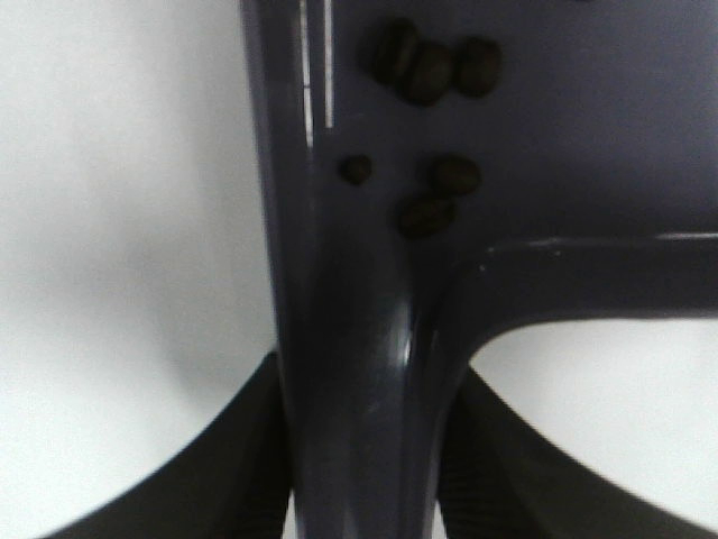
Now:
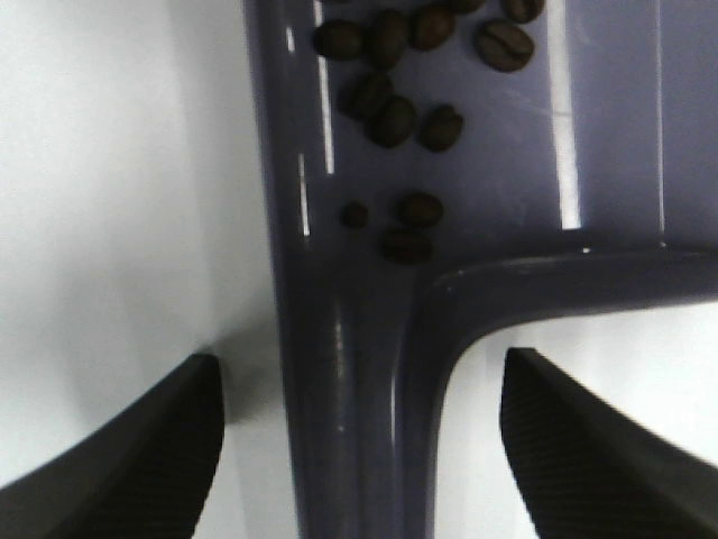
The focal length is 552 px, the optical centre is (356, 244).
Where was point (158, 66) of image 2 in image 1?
out of view
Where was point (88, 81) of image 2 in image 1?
out of view
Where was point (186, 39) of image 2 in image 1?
out of view
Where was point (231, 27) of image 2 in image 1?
out of view
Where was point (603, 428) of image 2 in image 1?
on the gripper
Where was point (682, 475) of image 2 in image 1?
on the gripper
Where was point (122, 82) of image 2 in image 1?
out of view
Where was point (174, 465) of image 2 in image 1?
on the gripper
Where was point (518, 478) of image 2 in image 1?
on the gripper
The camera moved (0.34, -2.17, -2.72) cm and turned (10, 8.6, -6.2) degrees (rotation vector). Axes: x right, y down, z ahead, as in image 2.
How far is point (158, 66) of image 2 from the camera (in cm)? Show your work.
In image 1: out of view, so can't triangulate
Estimated depth ≈ 10.6 cm
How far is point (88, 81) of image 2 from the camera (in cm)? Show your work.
In image 1: out of view, so can't triangulate
Estimated depth ≈ 10.5 cm
